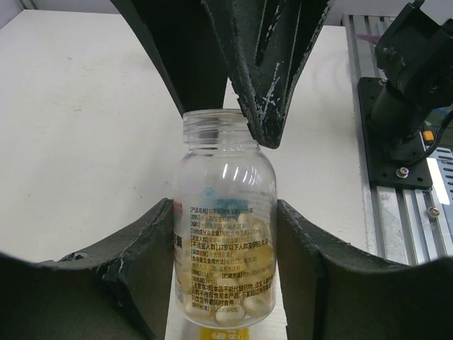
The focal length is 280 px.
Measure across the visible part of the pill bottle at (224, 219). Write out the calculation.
Real size ≈ 4.6 cm
Edge pixels: (174, 219), (275, 219)
Apparent size = 275 - 174 = 101 px
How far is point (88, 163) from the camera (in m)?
0.367
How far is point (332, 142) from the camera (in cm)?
37.0
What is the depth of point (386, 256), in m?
0.286
